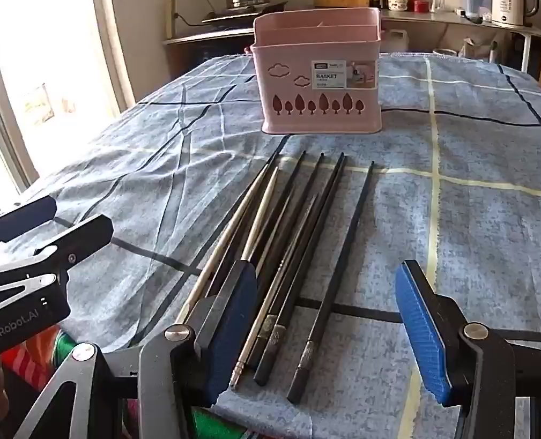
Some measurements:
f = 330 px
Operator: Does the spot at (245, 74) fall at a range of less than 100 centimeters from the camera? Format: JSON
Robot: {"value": true}
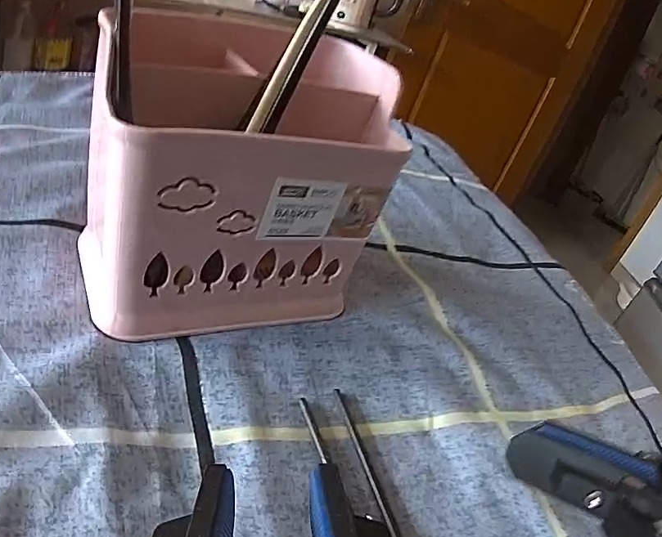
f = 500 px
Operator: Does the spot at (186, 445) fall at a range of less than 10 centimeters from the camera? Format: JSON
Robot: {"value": false}
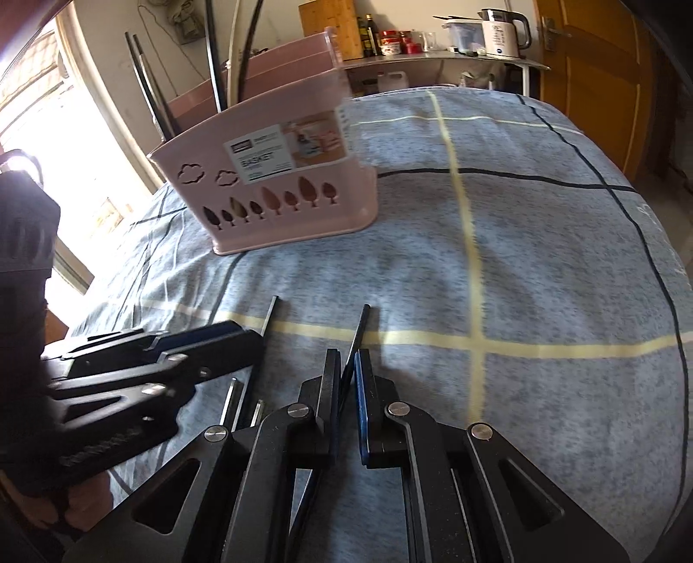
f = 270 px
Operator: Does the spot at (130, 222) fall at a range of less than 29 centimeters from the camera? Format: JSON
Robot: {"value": false}
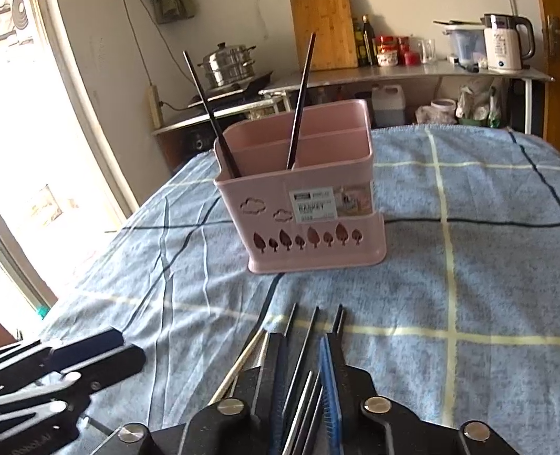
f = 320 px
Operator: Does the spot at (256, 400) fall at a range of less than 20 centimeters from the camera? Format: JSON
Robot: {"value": true}
